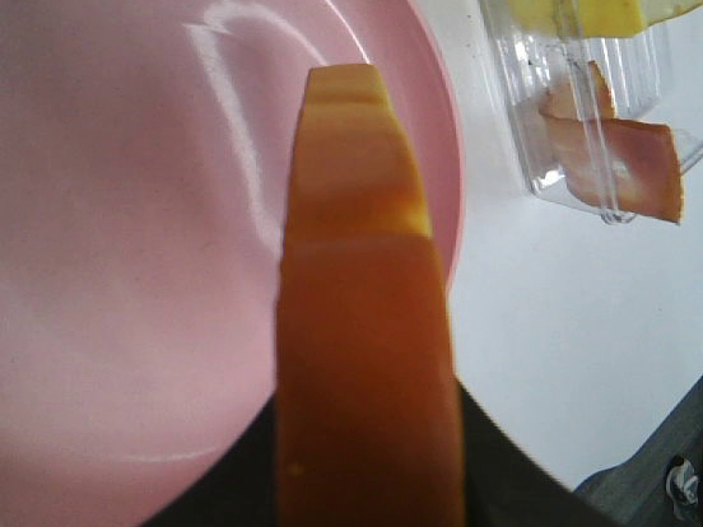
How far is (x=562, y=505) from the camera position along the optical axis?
7.2 cm

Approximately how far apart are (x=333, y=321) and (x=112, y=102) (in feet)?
0.533

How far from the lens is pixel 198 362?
227 millimetres

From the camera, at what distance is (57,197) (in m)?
0.194

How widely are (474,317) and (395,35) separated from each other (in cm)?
14.8

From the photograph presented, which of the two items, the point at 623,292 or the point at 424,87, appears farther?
the point at 623,292

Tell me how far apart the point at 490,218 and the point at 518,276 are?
0.132ft

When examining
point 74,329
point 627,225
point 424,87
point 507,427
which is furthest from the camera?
point 627,225

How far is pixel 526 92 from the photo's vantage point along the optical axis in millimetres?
291

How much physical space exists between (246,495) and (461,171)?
0.195 meters

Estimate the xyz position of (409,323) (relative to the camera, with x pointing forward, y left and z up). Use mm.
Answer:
(66, -6, -6)

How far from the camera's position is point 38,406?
0.197 m

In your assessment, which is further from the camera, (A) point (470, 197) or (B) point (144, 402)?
(A) point (470, 197)

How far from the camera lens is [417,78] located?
0.242 metres

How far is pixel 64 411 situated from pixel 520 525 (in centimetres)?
17.2

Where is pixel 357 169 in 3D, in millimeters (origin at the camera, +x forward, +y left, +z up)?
(88, -1, 13)

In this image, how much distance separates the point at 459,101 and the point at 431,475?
0.245 metres

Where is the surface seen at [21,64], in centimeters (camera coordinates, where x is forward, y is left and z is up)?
(18.2, 9.5, 5.7)

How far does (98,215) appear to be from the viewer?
202 millimetres

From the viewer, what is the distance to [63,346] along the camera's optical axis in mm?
201

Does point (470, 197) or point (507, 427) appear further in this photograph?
point (507, 427)

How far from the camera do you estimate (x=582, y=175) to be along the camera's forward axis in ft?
0.932

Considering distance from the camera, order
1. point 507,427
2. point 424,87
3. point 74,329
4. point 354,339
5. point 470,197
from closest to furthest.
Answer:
1. point 354,339
2. point 74,329
3. point 424,87
4. point 470,197
5. point 507,427
